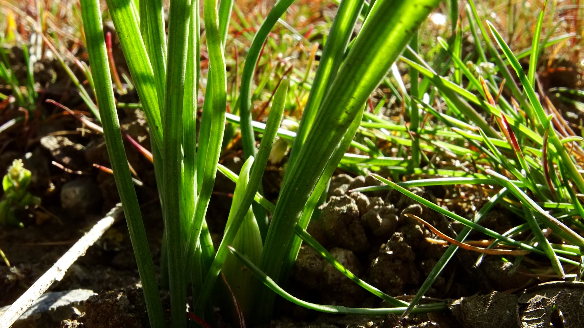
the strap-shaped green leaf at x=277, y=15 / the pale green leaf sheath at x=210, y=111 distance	41 millimetres.
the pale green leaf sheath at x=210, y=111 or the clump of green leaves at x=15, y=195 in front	The pale green leaf sheath.
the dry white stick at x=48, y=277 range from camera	236 millimetres.
